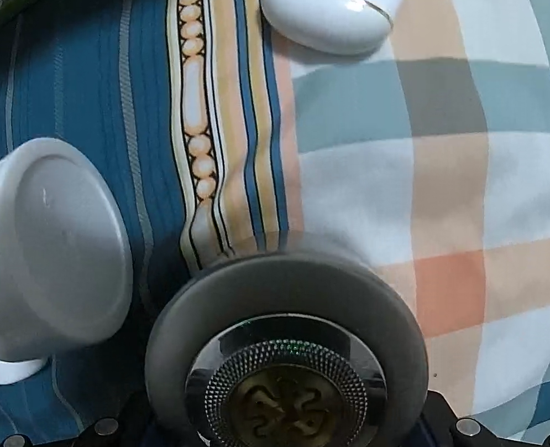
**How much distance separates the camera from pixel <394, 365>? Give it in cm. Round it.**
7 cm

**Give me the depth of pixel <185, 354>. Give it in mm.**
74 mm

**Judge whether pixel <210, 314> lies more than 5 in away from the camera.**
nope

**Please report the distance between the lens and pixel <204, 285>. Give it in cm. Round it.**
7 cm

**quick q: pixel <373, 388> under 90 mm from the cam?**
yep

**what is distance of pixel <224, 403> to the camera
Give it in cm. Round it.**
7 cm

